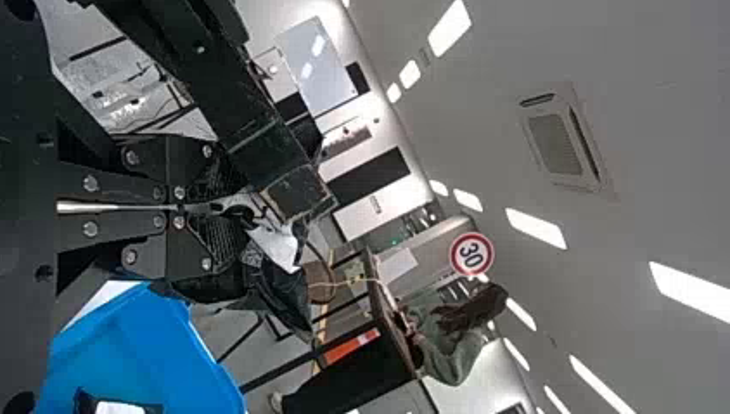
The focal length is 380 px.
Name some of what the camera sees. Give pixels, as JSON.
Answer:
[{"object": "white label", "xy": [277, 245]}]

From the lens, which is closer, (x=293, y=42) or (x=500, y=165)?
(x=500, y=165)

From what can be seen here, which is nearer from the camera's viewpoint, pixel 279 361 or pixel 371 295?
pixel 371 295

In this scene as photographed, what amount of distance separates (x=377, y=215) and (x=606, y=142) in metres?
5.41

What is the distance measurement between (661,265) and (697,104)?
4.024 ft

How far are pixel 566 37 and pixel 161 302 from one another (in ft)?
9.26

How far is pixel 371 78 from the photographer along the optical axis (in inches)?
282.90

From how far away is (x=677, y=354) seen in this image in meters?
2.87

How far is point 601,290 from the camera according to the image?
11.363 ft

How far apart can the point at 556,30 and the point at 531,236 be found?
8.105 ft

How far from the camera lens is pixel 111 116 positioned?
193.8cm

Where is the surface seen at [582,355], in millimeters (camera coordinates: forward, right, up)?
(4504, 2641, -1811)

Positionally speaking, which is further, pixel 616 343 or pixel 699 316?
pixel 616 343

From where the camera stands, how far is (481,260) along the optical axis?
3769mm

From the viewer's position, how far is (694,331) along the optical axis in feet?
8.49

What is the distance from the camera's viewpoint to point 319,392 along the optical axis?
207.3 centimetres

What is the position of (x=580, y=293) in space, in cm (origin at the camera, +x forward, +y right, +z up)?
(387.6, 225.3, -90.5)

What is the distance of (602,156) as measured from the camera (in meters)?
2.64
